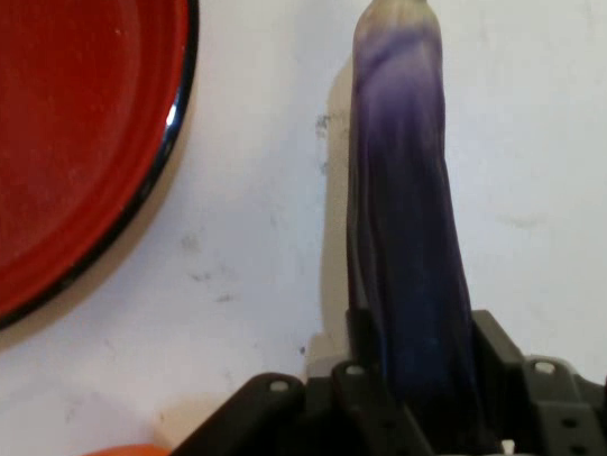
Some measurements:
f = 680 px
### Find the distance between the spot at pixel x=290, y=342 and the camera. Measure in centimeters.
It's 26.6 cm away.

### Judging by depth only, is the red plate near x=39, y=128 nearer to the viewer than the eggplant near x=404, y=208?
No.

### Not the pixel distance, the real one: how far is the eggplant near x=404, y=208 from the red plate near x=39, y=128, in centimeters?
About 16.9 cm, straight-line.

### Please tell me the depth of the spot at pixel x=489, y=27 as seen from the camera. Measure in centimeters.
I'd estimate 27.7 cm.

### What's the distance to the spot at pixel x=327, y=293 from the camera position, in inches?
The depth is 10.5 in.

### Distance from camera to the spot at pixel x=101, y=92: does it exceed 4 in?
Yes.

